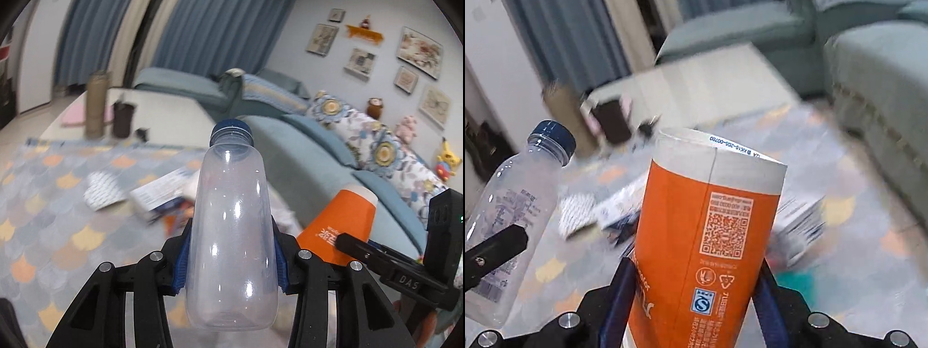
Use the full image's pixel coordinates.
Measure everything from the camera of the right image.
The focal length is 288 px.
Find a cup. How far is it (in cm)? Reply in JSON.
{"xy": [701, 267], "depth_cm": 9.6}
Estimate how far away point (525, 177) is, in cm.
17.5
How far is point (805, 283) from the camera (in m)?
0.23
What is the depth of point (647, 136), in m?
0.60
